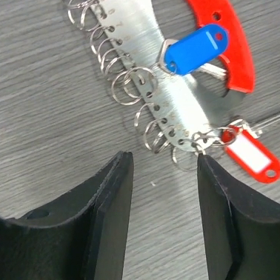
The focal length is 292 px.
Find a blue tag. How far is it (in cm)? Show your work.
Position in the image: (196, 50)
Edges: (165, 67), (227, 32)
Size in pixels = √((227 − 165)² + (67 − 32)²) = 71 px
Physical size ≈ 5.0 cm
Depth = focal length × physical size / size in pixels = 292 × 5.0 / 71 = 20.6 cm
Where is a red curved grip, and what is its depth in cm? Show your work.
Position in the image: (231, 18)
Edges: (198, 25), (231, 6)
Size in pixels = √((231 − 198)² + (25 − 6)²) = 38 px
Physical size ≈ 2.8 cm
Depth = focal length × physical size / size in pixels = 292 × 2.8 / 38 = 21.5 cm
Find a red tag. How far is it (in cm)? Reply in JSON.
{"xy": [253, 156], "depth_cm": 20.6}
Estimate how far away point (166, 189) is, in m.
0.20
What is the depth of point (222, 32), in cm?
20.2
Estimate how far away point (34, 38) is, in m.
0.18
